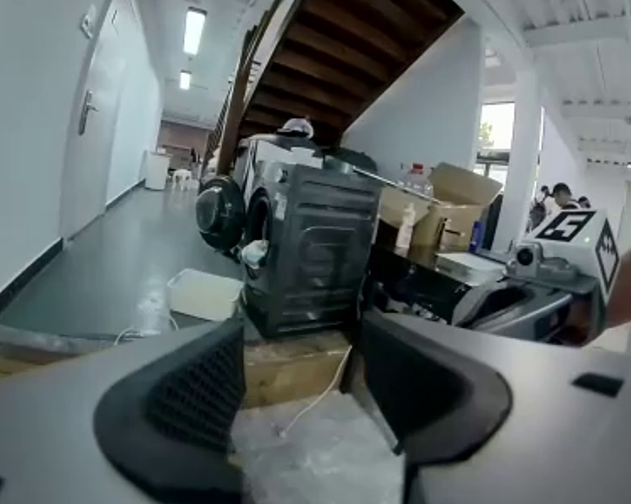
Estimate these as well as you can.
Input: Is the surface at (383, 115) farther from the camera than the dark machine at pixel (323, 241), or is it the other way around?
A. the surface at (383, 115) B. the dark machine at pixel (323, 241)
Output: A
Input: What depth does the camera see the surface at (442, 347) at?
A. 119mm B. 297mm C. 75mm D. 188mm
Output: C
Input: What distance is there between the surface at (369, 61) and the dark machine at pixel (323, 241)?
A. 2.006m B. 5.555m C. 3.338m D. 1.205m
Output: A
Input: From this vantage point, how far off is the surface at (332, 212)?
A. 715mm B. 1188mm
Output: B
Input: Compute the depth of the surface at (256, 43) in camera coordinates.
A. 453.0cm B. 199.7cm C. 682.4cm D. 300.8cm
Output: B
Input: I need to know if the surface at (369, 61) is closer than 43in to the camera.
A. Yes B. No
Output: B
